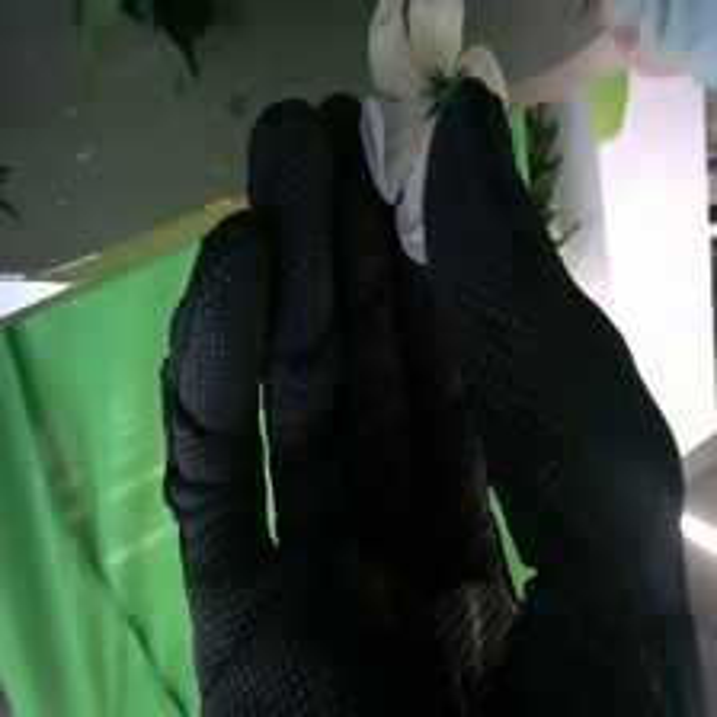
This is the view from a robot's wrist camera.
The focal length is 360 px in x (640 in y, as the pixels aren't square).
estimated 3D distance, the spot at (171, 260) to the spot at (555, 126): 242.2 centimeters.
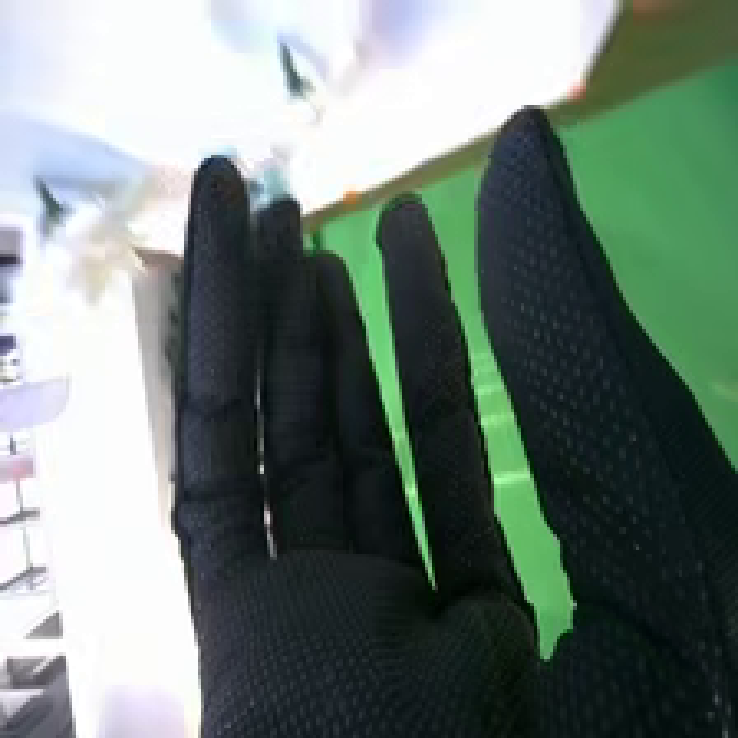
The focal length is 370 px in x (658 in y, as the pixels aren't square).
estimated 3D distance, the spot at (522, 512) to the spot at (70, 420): 307.5 centimeters.
